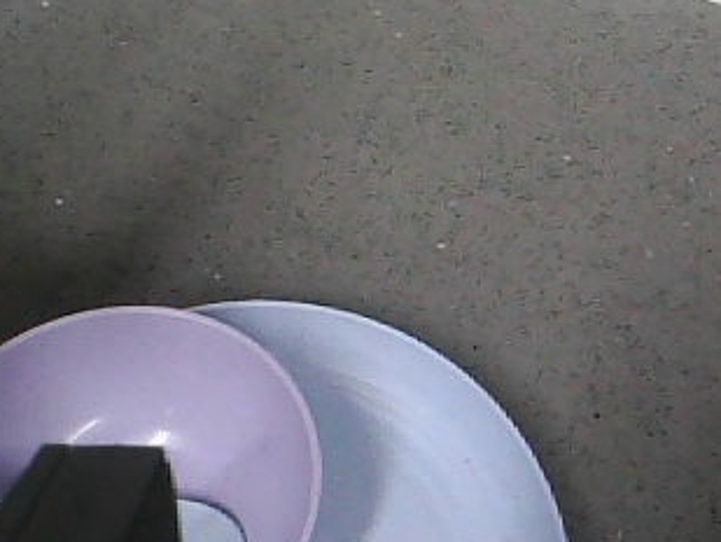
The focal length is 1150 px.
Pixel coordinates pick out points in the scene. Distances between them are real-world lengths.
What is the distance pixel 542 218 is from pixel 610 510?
0.14 metres

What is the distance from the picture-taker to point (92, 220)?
1.695 feet

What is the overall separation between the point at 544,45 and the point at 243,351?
0.26 m

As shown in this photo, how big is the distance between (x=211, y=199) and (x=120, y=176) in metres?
0.04

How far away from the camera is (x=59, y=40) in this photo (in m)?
0.58

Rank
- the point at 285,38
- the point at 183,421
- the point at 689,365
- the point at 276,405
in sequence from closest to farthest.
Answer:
1. the point at 276,405
2. the point at 183,421
3. the point at 689,365
4. the point at 285,38

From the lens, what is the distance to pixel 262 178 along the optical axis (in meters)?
0.53

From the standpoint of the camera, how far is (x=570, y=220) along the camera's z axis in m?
0.52

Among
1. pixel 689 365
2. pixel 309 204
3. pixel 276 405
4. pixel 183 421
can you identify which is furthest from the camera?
pixel 309 204

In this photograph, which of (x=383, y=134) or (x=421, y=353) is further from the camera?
(x=383, y=134)

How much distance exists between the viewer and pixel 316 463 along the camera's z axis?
0.38 metres

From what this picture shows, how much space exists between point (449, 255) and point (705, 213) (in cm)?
12.5

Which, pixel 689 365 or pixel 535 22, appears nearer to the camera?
pixel 689 365

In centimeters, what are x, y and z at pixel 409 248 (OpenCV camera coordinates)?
(2.2, -1.0, 51.0)

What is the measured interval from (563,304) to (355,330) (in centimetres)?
9.9

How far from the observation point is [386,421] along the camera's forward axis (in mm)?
447

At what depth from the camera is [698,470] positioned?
45.1cm

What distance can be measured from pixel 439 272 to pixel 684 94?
0.563ft

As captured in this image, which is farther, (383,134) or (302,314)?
(383,134)

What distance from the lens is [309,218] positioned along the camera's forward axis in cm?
51.9

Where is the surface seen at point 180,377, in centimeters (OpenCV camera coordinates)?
(-6.5, 3.9, 43.1)

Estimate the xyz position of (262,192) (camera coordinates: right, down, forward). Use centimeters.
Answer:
(-4.4, -3.5, 52.7)

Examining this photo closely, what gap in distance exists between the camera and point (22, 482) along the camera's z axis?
0.11 metres
